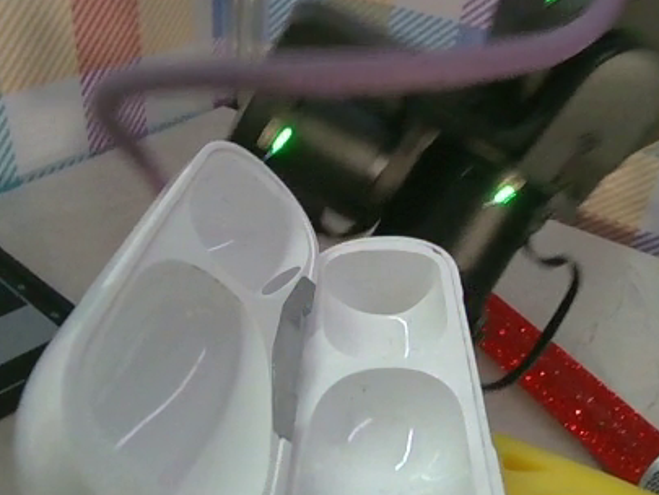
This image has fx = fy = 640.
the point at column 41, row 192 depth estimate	63.0 centimetres
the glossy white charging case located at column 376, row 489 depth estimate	6.1 centimetres
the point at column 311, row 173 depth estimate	22.3 centimetres
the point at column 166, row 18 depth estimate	76.3 centimetres
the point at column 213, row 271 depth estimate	7.2 centimetres
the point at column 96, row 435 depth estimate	4.8 centimetres
